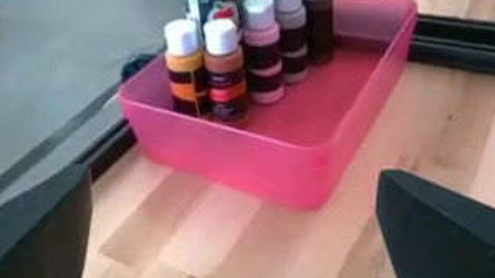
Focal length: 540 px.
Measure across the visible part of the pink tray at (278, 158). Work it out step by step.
Physical span ≈ 23.7 cm
Edges: (157, 162), (400, 74)
Apparent span = √((400 - 157)² + (162 - 74)²) = 258 px
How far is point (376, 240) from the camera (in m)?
0.364
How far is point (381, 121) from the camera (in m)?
0.470
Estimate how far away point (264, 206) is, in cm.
40.6
